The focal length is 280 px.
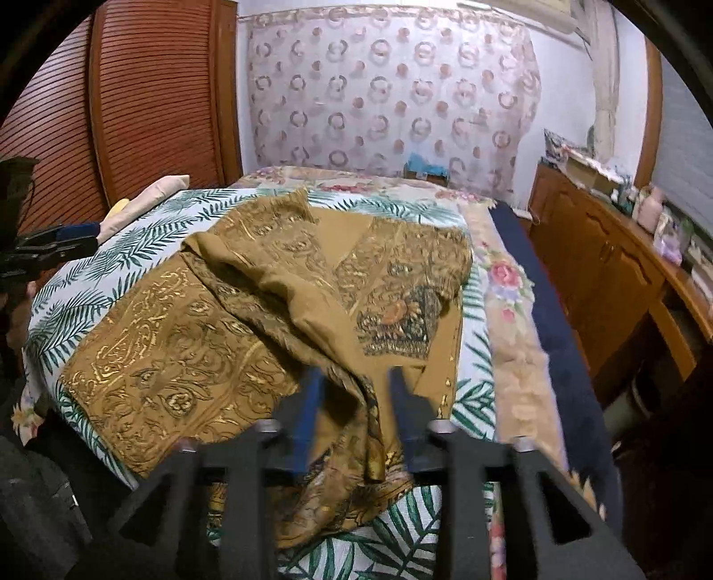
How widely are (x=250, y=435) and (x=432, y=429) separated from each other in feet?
0.180

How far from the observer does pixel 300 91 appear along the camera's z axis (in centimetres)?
164.7

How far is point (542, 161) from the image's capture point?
1.546 m

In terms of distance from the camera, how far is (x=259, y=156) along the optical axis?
2.074 meters

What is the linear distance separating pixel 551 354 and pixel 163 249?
828mm

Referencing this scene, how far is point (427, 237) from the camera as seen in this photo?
0.347 meters

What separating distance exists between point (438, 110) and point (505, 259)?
1.446 m

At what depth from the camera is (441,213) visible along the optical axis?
0.437m

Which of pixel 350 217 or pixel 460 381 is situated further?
pixel 350 217

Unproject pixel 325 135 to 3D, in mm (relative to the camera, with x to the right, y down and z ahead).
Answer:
(-250, -1320, 1875)

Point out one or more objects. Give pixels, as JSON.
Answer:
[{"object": "leaf-print bedspread", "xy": [112, 249]}, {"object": "gold-patterned brown cloth", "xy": [249, 321]}]

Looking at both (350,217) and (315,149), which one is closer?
(350,217)

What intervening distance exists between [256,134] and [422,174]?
144.4 cm

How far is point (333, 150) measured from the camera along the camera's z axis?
6.384ft

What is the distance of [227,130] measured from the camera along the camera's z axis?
1.194 metres

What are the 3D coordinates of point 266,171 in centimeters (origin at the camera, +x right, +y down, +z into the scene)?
(-51.8, -75.0, 139.1)

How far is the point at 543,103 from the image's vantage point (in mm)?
1278

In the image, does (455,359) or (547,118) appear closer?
(455,359)
